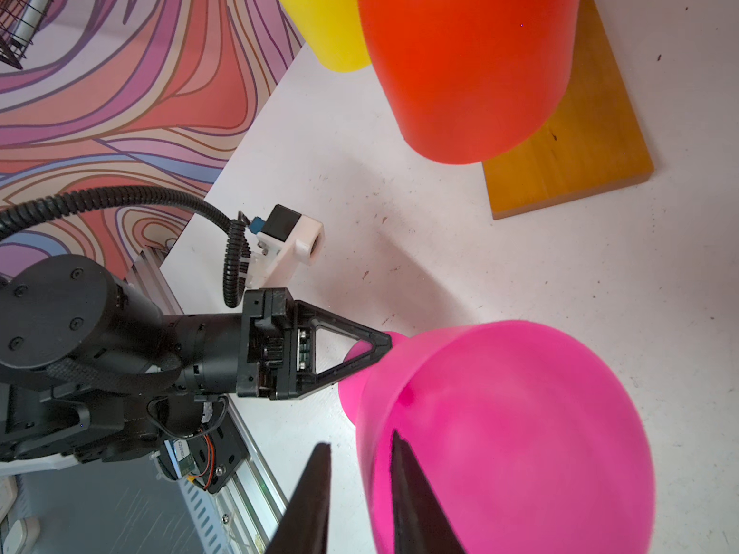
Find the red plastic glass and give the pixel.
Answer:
(460, 67)

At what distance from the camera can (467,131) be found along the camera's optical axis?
0.141 m

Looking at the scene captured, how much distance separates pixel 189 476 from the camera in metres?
0.394

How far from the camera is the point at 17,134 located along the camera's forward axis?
384mm

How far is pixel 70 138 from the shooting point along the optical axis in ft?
1.373

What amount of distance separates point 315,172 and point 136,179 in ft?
1.018

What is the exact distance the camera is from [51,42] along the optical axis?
36.2cm

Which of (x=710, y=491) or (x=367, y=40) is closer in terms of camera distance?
(x=367, y=40)

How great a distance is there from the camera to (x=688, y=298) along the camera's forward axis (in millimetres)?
252

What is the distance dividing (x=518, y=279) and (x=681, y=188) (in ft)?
0.447

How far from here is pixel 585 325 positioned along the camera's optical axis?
27.4cm

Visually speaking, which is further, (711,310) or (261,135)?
(261,135)

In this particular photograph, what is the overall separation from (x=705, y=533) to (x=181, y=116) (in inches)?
28.01

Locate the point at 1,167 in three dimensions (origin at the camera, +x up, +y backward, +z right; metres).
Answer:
(0.133, -0.388, -0.476)

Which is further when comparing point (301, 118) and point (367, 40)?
point (301, 118)

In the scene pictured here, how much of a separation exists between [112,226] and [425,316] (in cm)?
53.1

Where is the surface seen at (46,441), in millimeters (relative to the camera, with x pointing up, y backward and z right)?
(-98, -192, -206)

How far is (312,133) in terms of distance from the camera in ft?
1.477
